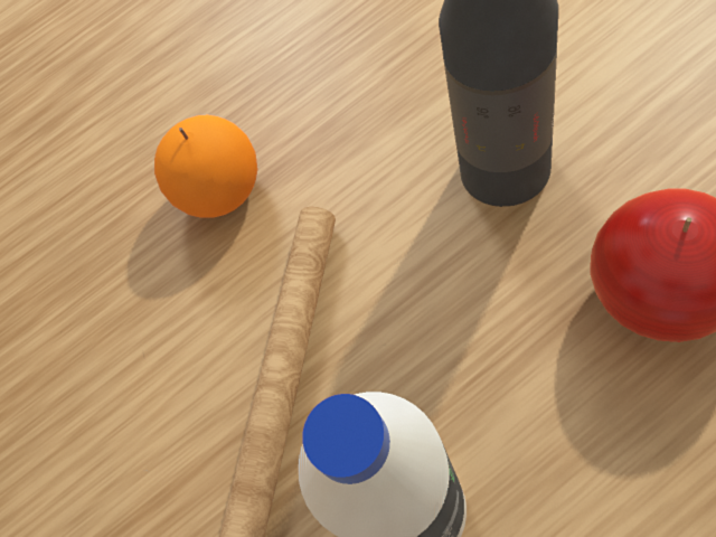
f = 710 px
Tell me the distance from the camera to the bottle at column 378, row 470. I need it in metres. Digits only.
0.256
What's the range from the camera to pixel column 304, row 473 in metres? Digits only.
0.290
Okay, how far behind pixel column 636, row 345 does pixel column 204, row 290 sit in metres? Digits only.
0.079
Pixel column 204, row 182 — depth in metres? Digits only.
0.465
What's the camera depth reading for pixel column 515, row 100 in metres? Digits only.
0.378
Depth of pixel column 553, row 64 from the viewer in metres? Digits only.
0.377
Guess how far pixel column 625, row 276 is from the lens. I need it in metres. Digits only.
0.366
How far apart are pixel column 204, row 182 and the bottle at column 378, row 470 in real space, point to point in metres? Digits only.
0.270
